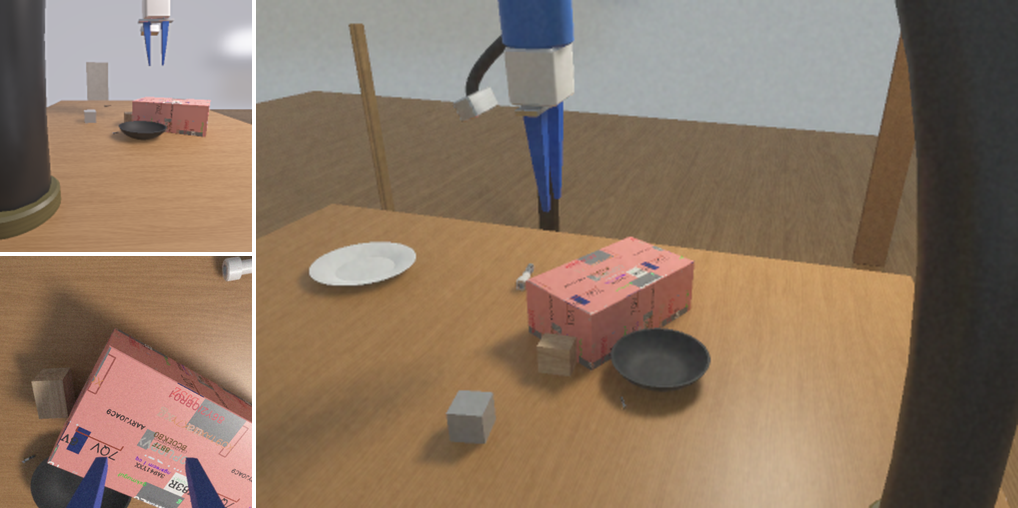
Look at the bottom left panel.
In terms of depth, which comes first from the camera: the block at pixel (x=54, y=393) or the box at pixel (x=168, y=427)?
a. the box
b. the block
a.
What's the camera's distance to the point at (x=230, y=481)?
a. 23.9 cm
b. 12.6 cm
a.
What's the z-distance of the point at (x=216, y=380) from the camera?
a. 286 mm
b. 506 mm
a.
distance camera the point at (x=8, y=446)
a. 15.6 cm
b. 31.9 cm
b.
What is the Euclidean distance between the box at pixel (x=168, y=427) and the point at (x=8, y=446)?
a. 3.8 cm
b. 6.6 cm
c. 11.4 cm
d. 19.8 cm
d.
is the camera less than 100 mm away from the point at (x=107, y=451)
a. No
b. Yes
a.
